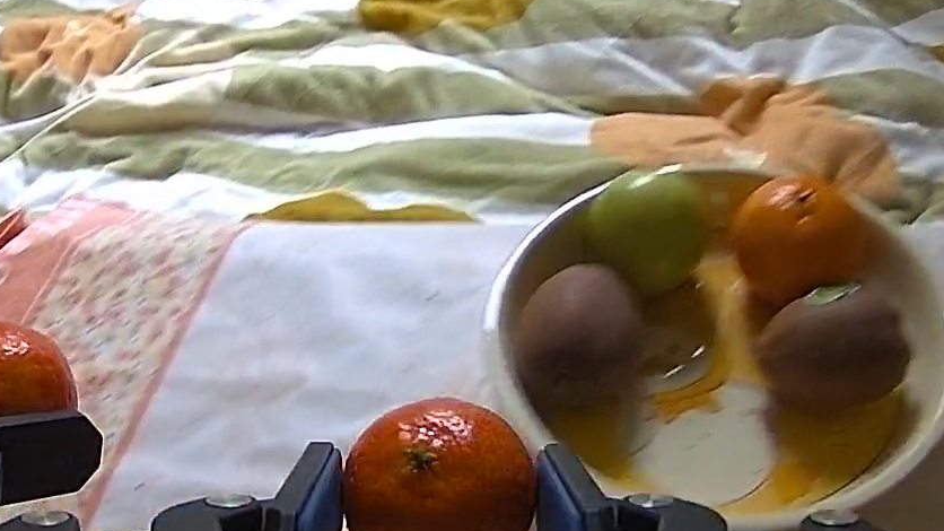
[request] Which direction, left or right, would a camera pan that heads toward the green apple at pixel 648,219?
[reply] right
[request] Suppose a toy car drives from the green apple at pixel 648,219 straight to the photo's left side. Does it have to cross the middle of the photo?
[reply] yes
